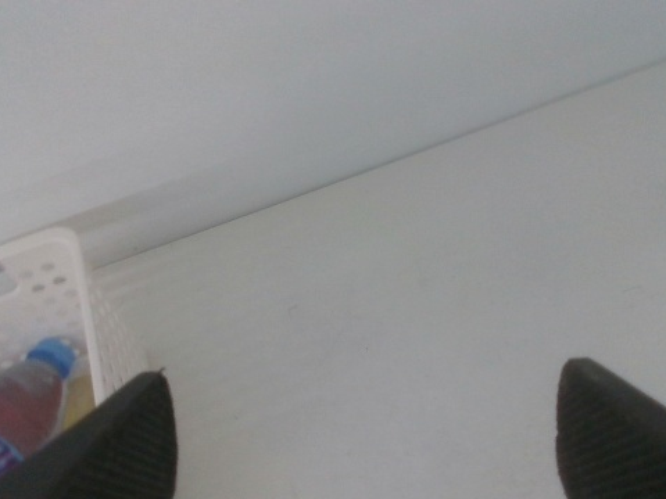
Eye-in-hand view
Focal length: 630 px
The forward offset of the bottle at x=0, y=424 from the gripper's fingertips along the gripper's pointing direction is 0.225 metres.
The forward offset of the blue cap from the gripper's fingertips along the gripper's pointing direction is 0.318 metres.
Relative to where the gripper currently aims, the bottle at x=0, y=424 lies 0.218 metres to the left and 0.173 metres down.
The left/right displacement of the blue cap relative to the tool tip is 0.227 metres to the left.
